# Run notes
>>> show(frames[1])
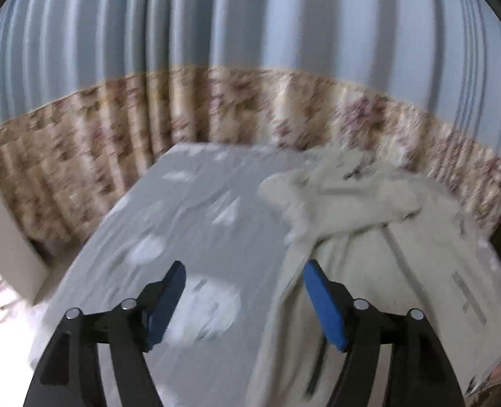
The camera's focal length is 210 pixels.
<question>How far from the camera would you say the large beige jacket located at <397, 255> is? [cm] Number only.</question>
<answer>31</answer>
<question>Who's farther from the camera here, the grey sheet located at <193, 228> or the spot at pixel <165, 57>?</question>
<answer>spot at pixel <165, 57></answer>
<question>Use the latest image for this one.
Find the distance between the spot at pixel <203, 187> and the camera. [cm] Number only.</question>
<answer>43</answer>
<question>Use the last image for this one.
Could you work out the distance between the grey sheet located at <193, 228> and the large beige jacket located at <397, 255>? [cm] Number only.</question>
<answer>37</answer>
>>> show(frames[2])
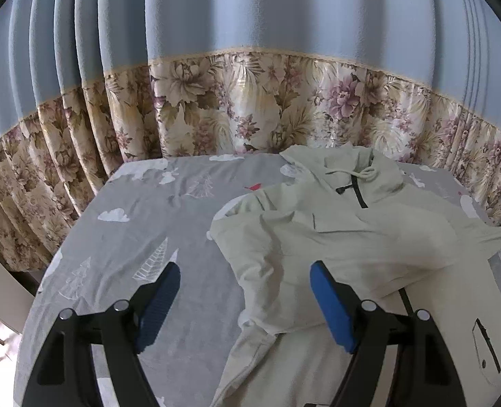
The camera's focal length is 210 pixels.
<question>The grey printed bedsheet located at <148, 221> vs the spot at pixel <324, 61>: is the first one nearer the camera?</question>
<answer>Yes</answer>
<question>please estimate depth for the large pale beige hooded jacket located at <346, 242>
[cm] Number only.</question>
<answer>25</answer>
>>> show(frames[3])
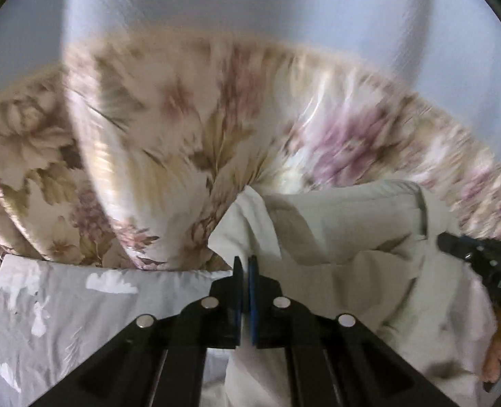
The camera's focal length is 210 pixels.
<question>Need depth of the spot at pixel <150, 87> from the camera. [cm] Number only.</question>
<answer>12</answer>
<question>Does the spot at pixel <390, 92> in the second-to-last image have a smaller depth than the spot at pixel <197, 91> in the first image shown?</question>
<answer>Yes</answer>
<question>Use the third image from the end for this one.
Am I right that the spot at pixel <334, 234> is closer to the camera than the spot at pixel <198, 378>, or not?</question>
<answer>No</answer>
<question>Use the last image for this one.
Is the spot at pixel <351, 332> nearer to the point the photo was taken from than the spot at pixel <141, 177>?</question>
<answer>Yes</answer>
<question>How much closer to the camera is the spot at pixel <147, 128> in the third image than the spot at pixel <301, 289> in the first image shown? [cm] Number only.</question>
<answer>11</answer>
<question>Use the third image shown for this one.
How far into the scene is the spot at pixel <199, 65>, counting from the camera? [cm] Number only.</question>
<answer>14</answer>
